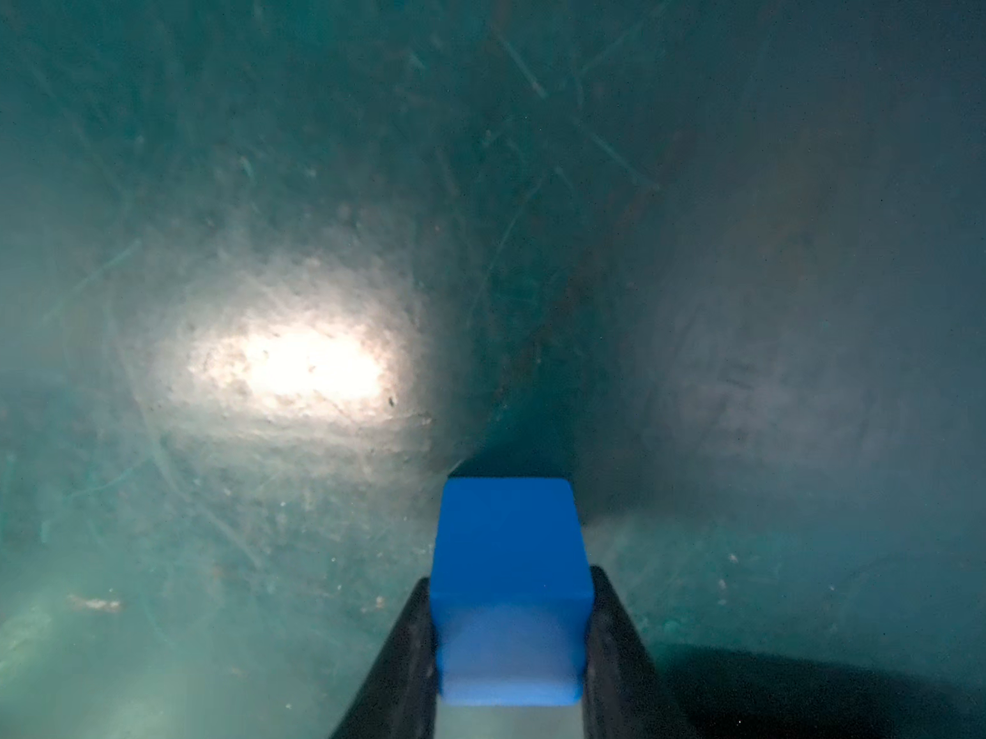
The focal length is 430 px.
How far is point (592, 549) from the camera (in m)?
0.111
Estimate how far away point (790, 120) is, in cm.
7.4
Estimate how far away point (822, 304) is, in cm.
8.6
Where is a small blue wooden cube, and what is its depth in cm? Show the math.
Pixel: (510, 565)
Opposite edges: (430, 591), (592, 592)
Size in pixels = sqrt((592 - 430)^2 + (592 - 591)^2) = 162 px
True size: about 2.9 cm
Distance = focal length * true size / size in pixels = 430 * 2.9 / 162 = 7.7 cm
